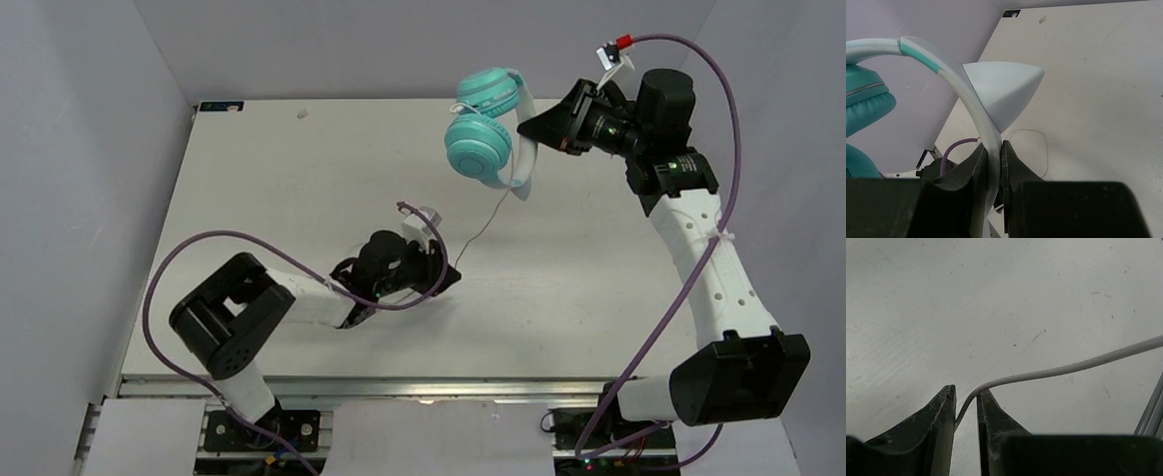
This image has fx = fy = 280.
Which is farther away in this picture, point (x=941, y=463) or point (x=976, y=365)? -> Point (x=976, y=365) is farther.
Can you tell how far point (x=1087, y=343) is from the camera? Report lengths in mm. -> Roughly 306 millimetres from the viewpoint.
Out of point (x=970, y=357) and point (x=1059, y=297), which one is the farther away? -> I think point (x=1059, y=297).
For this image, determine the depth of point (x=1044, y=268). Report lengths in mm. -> It's about 295 millimetres away.
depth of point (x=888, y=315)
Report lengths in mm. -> The depth is 188 millimetres.
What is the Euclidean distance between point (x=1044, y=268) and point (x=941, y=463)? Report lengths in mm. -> That's roughly 248 millimetres.
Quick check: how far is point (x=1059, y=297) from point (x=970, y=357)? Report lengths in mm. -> My estimate is 131 millimetres.
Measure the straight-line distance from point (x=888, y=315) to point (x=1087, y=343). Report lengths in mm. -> 207 millimetres or so.
